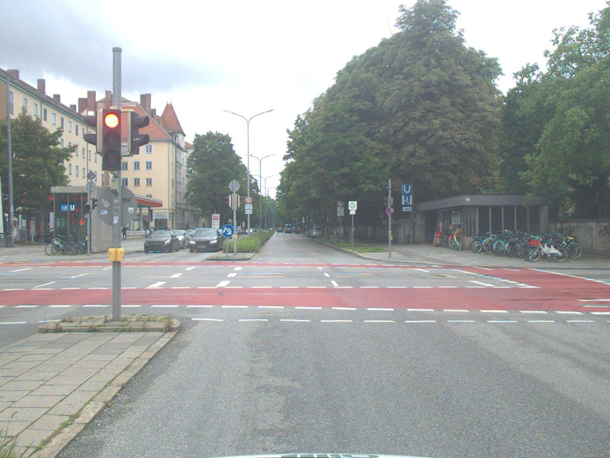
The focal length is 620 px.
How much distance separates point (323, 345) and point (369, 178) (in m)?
45.2

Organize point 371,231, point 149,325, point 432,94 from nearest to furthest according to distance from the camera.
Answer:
point 149,325 → point 432,94 → point 371,231

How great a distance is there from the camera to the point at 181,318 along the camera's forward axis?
33.4ft

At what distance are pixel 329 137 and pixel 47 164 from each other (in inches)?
915

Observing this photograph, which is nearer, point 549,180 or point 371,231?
point 549,180

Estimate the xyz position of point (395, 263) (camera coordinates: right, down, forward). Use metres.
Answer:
(3.82, 1.40, 26.07)

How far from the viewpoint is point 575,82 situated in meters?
27.2

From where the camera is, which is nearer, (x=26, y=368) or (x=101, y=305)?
(x=26, y=368)

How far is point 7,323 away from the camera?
388 inches

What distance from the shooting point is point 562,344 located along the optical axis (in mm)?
8291

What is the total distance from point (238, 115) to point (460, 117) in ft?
58.4

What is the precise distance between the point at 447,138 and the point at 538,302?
3467 centimetres

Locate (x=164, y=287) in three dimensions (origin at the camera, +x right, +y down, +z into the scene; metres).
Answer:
(-3.58, 1.43, 15.68)

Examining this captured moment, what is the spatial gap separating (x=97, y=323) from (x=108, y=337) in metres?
0.78

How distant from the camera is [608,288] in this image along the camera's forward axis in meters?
15.4

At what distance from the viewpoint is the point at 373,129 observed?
2007 inches

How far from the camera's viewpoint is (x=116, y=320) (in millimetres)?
9111

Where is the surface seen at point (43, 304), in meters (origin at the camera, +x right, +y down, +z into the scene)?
(-5.29, 1.46, 12.40)

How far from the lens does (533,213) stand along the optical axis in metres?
36.7

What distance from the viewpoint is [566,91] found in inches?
1061

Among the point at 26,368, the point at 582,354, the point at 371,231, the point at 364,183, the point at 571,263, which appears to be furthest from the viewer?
the point at 371,231

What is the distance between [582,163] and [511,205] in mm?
10219

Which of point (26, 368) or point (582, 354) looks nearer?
point (26, 368)
